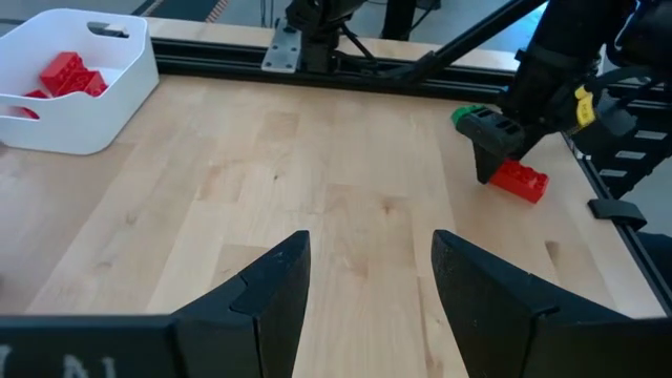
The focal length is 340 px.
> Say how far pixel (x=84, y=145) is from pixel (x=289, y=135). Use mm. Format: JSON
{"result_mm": 230}
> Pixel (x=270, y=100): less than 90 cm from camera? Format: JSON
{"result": true}
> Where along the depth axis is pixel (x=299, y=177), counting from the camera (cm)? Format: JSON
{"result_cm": 38.8}
